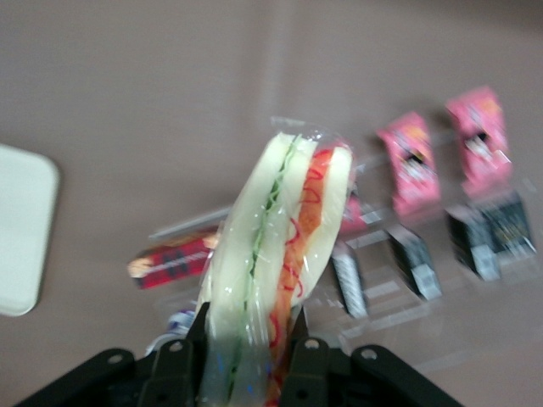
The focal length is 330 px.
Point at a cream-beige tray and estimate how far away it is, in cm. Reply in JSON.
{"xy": [21, 229], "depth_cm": 51.6}
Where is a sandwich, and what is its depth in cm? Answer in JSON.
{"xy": [276, 246], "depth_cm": 13.9}
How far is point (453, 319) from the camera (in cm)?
53.2
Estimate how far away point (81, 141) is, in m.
0.498
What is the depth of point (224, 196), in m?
0.507
